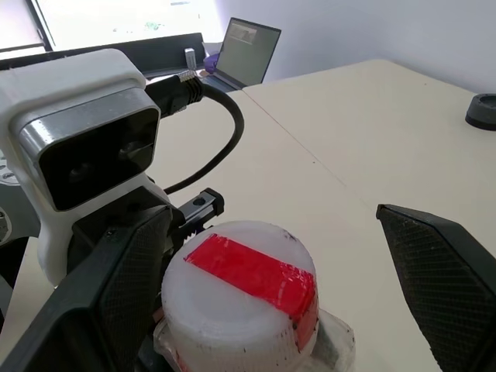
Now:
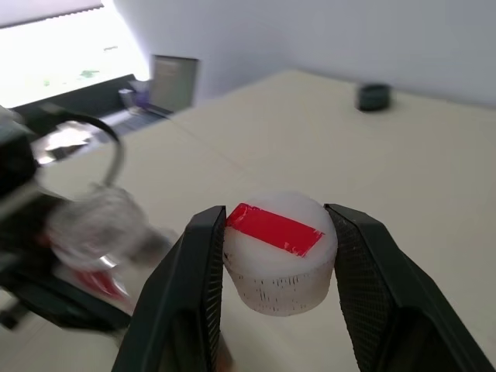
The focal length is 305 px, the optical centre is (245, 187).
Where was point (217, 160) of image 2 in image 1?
[295, 150]
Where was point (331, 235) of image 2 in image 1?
on the gripper
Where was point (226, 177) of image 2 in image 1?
[306, 173]
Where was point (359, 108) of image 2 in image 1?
[471, 122]
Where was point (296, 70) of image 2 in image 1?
[390, 61]
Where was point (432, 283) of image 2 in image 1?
on the gripper
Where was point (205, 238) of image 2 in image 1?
on the gripper
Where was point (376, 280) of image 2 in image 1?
on the gripper
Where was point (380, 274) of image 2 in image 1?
on the gripper
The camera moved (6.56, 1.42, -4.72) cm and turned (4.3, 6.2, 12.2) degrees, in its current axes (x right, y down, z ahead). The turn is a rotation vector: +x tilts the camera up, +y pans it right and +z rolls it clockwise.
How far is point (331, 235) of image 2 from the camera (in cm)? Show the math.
Same point in image 1: it moves with the camera, so can't triangulate
Depth ≈ 8.4 cm
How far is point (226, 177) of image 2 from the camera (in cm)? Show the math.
Same point in image 1: (306, 173)
Lens distortion: small
Without the rotation = (306, 173) rotated by (-4.3, -6.2, -12.2) degrees = (271, 187)
Parallax in x = 271 − 226 = 45 px
Pixels from centre = 271 − 245 = 26 px
Depth = (focal length × move right − pixels from centre × move ahead) ÷ parallax = (305 × 6.56 − 26 × (-4.72)) ÷ 45 = (2000.8 − (-122.72)) ÷ 45 = 2123.52 ÷ 45 = 47.2 cm
